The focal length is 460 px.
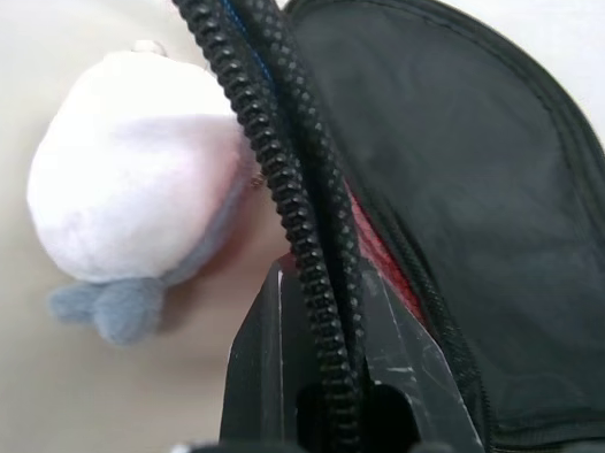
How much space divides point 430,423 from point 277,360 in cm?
2.1

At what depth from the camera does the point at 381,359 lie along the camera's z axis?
0.063m

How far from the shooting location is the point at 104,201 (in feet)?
0.395

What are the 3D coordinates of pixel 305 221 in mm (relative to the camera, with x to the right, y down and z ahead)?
(0, -1, 61)

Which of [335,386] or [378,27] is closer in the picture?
[335,386]

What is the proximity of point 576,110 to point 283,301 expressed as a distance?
23.6 centimetres

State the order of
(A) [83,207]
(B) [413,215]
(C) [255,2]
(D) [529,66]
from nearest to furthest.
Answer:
(C) [255,2] < (A) [83,207] < (B) [413,215] < (D) [529,66]

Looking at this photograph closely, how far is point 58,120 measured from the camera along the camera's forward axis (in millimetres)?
129

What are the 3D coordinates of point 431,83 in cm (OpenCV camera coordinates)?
(6.4, -7.1, 22.8)

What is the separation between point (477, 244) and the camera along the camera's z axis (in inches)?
7.21

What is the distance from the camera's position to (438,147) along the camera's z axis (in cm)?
20.7

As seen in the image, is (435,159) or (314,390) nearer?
(314,390)

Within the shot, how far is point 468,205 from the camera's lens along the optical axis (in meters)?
0.192

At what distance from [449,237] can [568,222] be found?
67 mm

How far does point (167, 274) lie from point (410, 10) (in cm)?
19.7

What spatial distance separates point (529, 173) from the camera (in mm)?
215

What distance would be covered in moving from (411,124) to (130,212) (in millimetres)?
137

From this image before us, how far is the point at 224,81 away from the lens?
58mm

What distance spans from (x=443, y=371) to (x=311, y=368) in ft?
0.062

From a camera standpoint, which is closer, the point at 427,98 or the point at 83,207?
the point at 83,207

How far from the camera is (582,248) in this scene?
20.6 centimetres

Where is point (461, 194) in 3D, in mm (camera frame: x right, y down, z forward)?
(67, -13, 194)

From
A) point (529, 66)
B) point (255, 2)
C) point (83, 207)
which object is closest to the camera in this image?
point (255, 2)
